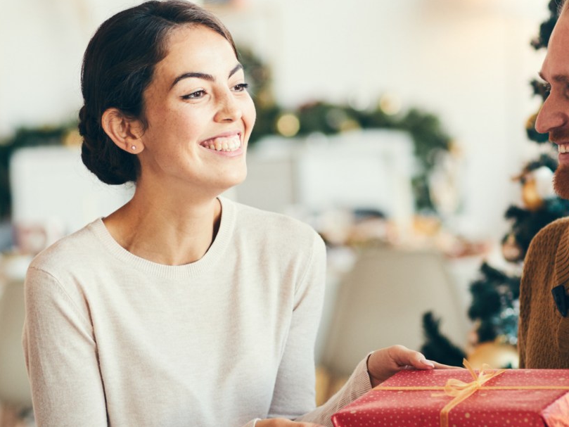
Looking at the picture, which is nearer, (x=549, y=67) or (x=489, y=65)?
(x=549, y=67)

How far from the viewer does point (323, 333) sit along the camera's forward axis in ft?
13.2

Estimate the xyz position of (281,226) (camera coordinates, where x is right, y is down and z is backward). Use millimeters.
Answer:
(-6, 25, -1832)

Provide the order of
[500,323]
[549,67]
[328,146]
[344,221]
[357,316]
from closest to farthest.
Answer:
1. [549,67]
2. [500,323]
3. [357,316]
4. [344,221]
5. [328,146]

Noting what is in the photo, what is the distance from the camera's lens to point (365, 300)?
3.78 m

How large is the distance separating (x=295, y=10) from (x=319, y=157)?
1384 millimetres

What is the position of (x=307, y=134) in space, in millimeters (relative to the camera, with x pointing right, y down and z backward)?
(150, -525, -6361)

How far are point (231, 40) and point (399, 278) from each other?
2.10 m

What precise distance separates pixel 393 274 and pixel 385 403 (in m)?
2.43

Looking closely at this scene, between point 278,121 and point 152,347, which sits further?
point 278,121

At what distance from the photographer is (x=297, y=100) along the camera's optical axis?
7047 millimetres

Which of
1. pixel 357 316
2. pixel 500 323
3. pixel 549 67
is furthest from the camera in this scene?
pixel 357 316

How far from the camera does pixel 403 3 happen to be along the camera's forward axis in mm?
6962

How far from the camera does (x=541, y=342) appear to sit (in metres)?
1.73

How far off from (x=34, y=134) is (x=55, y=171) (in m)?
0.40

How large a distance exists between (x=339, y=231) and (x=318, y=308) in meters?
2.80

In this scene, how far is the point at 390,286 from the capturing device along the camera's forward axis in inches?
148

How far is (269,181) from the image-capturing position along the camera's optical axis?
19.4 feet

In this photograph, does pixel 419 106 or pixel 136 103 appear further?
pixel 419 106

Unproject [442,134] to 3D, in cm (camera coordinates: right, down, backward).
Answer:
(108, -54, -658)

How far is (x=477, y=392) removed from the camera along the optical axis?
133 centimetres

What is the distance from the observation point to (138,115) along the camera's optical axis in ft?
5.73

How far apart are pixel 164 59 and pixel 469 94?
550 centimetres
